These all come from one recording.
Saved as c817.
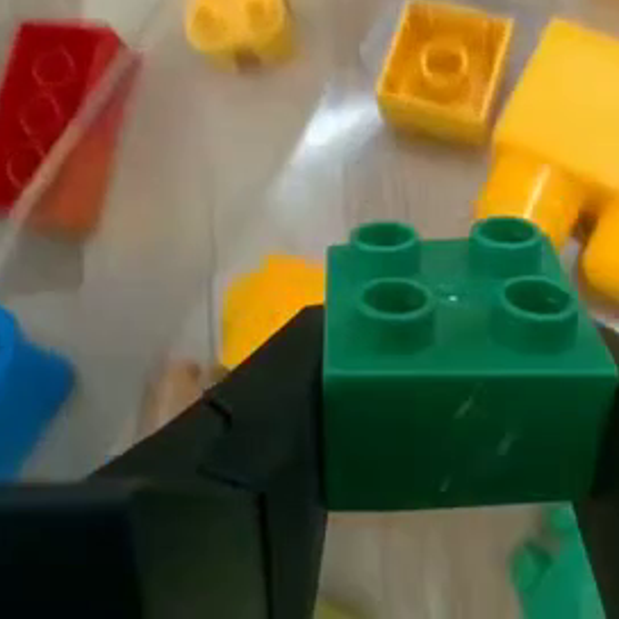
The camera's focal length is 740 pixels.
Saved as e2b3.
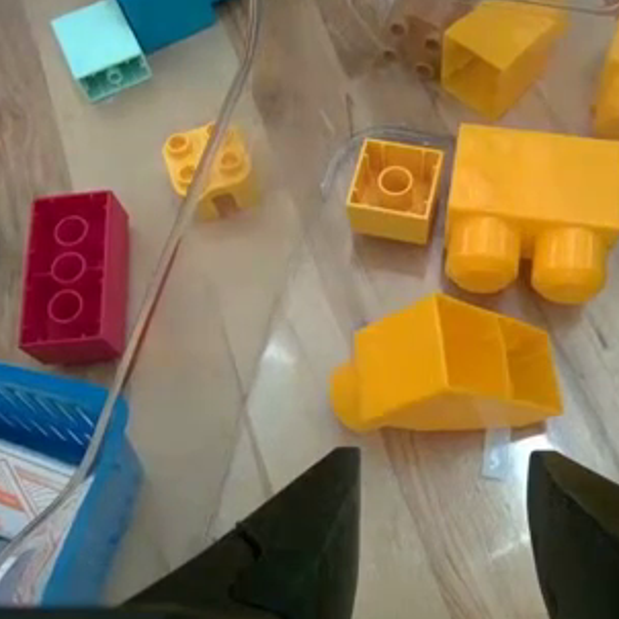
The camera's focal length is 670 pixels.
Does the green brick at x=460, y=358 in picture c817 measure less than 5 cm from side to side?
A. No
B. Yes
B. Yes
